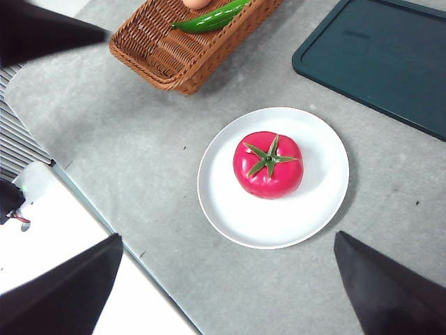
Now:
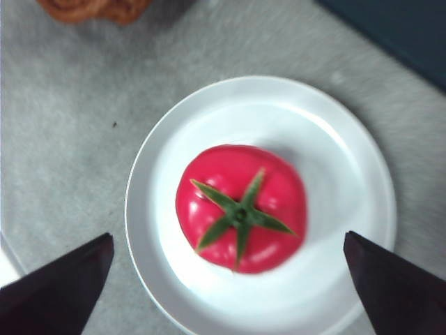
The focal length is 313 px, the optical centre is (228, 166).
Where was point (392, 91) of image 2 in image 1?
[343, 109]
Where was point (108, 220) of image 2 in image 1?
[183, 201]
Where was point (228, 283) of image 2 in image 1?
[263, 221]
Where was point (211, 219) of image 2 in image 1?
[254, 164]
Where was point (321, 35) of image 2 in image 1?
[301, 88]
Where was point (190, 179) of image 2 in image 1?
[242, 145]
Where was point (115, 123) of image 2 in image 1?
[185, 147]
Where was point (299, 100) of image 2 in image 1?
[293, 118]
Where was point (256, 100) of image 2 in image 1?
[270, 121]
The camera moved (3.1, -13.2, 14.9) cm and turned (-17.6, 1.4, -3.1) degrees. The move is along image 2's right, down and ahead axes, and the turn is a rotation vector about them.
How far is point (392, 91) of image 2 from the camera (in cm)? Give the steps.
Same point in image 1: (343, 109)
Lens distortion: small
Without the rotation = (343, 109) rotated by (17.6, -1.4, 3.1) degrees = (352, 8)
Shift in y = 8 − 91 = -83 px
Pixels from centre = 8 − 166 = -158 px
Depth = (focal length × move down − pixels from centre × move ahead) ÷ shift = (313 × (-13.2) − (-158) × 14.9) ÷ (-83) = (-4131.6 − (-2354.2)) ÷ (-83) = -1777.4 ÷ (-83) = 21.4 cm
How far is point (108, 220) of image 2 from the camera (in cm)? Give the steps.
Same point in image 1: (183, 201)
Lens distortion: small
Without the rotation = (183, 201) rotated by (17.6, -1.4, 3.1) degrees = (175, 101)
Shift in y = 101 − 220 = -119 px
Pixels from centre = 101 − 166 = -65 px
Depth = (focal length × move down − pixels from centre × move ahead) ÷ shift = (313 × (-13.2) − (-65) × 14.9) ÷ (-119) = (-4131.6 − (-968.5)) ÷ (-119) = -3163.1 ÷ (-119) = 26.6 cm
